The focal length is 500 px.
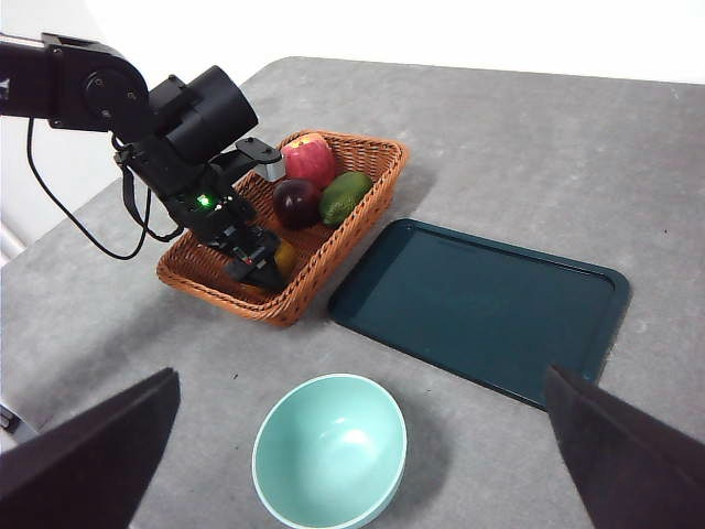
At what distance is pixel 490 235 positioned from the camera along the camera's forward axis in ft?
1.85

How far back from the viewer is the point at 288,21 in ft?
3.22

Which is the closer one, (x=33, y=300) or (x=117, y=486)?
(x=117, y=486)

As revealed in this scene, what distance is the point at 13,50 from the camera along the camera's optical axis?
329mm

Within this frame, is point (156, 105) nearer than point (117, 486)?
No

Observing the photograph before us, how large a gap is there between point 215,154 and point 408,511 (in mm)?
342

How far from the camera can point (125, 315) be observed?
0.60 m

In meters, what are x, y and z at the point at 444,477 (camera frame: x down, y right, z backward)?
(0.170, 0.066, -0.394)

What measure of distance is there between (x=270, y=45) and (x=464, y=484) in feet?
3.12

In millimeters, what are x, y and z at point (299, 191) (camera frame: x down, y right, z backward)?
(-86, -74, -592)

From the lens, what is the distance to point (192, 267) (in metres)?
0.58

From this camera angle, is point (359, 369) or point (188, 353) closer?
point (359, 369)

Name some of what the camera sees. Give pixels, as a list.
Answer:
- wicker basket [332, 236]

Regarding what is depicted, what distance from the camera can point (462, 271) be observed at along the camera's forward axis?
1.741ft

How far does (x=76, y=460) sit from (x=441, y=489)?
1.156 feet

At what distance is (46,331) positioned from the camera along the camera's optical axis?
617 mm

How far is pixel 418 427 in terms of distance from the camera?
42.8cm

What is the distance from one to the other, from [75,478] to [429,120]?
73.5 centimetres
